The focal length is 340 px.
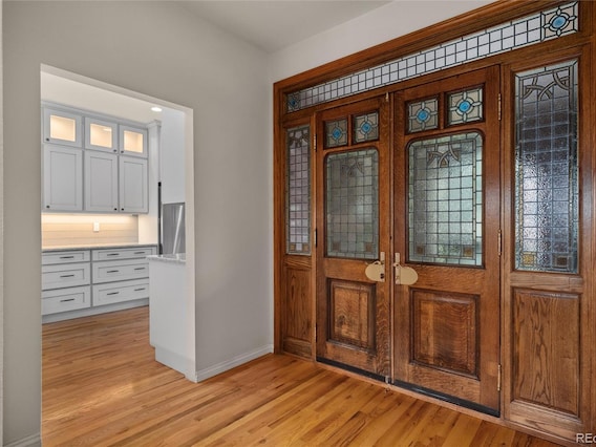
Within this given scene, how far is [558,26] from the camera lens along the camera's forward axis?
1.99 metres

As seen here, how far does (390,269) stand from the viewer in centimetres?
267

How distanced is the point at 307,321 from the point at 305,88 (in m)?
2.23

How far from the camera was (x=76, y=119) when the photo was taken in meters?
5.18

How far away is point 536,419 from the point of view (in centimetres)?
204

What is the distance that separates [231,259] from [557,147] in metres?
2.57

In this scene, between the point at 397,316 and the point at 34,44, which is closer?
the point at 34,44

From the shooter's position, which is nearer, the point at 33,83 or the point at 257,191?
the point at 33,83

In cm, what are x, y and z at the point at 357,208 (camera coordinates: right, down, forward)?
(51, -13, 291)

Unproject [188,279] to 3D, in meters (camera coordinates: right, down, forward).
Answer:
(-0.92, 0.47, 2.91)

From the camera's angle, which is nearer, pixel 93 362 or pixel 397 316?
pixel 397 316

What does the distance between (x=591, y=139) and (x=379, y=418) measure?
2121 mm

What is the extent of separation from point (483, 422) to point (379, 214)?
157 centimetres

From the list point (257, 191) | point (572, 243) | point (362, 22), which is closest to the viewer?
point (572, 243)

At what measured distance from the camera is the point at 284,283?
3.45m

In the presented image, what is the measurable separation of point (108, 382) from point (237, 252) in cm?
148

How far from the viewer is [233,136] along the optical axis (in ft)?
10.4

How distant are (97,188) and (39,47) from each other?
12.4ft

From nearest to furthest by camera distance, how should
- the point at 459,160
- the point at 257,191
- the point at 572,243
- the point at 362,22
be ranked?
the point at 572,243 < the point at 459,160 < the point at 362,22 < the point at 257,191

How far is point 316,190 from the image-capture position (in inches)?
123

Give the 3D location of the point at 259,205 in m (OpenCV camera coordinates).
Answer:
(-0.38, -0.18, 3.42)

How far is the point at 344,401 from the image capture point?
8.22 ft

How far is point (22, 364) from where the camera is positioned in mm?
1980
